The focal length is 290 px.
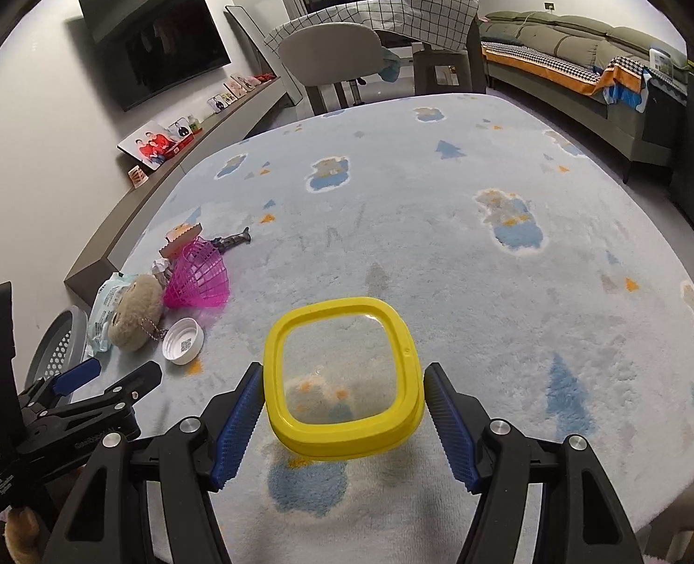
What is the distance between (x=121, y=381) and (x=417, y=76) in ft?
5.188

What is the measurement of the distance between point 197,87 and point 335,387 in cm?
218.6

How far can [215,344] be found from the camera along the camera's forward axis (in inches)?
8.00

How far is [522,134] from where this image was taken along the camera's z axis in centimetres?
31.5

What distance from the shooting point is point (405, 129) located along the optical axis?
377 mm

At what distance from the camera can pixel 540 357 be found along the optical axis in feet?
0.449

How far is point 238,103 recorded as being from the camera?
1.575m

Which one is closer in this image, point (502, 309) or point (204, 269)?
point (502, 309)

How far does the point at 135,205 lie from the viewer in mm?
732

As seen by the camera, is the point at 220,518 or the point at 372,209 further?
the point at 372,209

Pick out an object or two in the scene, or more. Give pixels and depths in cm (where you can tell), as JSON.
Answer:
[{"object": "square yellow lid", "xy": [343, 311], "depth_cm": 12.5}, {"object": "sofa", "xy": [577, 54]}]

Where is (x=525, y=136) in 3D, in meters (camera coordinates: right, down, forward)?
(0.250, -0.209, 0.308)

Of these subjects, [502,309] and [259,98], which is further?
[259,98]

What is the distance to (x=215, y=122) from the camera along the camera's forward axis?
128.4 centimetres

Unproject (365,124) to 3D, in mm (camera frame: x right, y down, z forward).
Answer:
(31, -261, 424)

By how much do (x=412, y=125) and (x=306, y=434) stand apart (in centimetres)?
43.0

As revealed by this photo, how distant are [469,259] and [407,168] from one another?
15.1 cm

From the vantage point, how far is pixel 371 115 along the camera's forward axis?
45.4 centimetres
